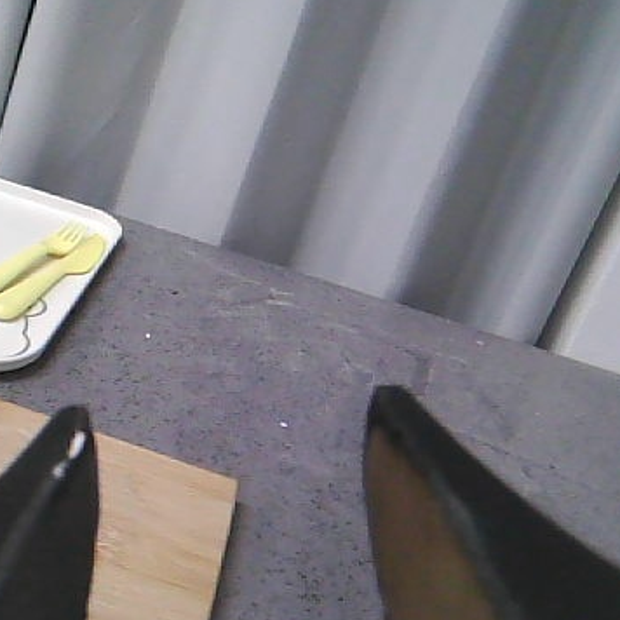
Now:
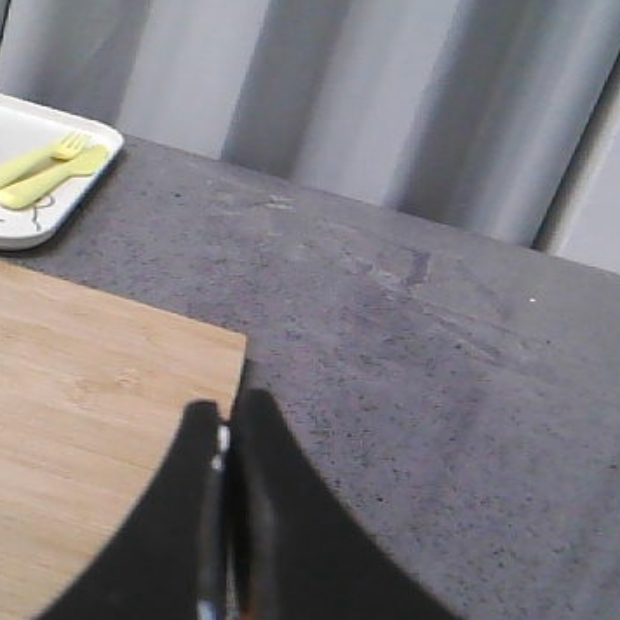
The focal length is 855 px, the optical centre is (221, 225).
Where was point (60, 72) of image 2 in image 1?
[59, 155]
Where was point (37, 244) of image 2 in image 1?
[25, 365]
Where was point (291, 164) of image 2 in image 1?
[293, 254]
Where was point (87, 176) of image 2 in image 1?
[83, 275]
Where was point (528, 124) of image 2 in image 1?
[535, 221]
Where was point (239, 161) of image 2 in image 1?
[240, 248]
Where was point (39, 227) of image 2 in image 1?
[28, 342]
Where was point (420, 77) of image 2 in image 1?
[425, 171]
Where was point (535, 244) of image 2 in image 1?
[540, 342]
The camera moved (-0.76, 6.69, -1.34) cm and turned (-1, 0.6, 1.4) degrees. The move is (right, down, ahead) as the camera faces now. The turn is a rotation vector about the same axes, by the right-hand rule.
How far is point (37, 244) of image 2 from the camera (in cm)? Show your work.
Match in image 1: (25, 365)
Lens distortion: small
With the camera's turn undone = (25, 365) rotated by (1, -0.6, -1.4) degrees = (19, 355)
Disparity in y = 355 - 244 = 111 px
Pixels from centre = 355 - 225 = 130 px
Depth = (focal length * move down - pixels from centre * move ahead) / disparity = (855 * 6.69 - 130 * (-1.34)) / 111 = (5719.95 - (-174.2)) / 111 = 5894.15 / 111 = 53.1 cm
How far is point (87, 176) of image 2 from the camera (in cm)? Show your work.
Match in image 1: (83, 275)
Lens distortion: small
With the camera's turn undone = (83, 275) rotated by (1, -0.6, -1.4) degrees = (75, 264)
Disparity in y = 264 - 176 = 88 px
Pixels from centre = 264 - 225 = 39 px
Depth = (focal length * move down - pixels from centre * move ahead) / disparity = (855 * 6.69 - 39 * (-1.34)) / 88 = (5719.95 - (-52.26)) / 88 = 5772.21 / 88 = 65.6 cm
